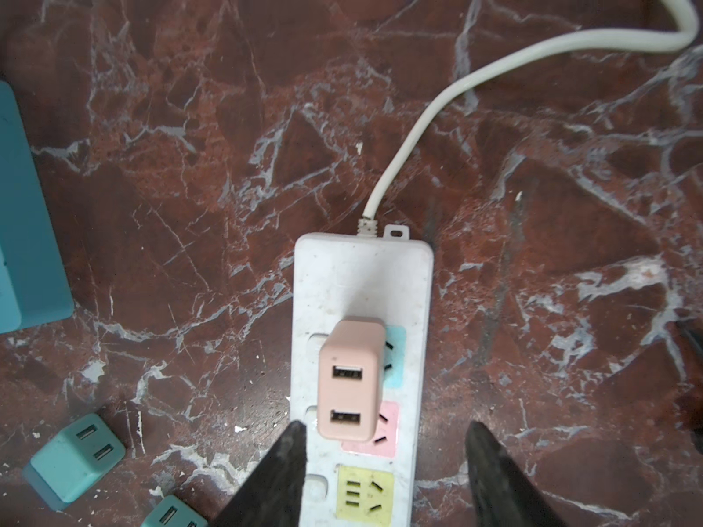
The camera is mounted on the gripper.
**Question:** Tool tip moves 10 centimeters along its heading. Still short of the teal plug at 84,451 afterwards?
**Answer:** No.

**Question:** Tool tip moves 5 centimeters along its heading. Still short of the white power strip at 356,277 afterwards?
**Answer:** Yes.

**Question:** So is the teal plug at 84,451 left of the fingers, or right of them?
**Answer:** Left.

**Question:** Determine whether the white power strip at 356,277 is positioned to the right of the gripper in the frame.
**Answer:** No.

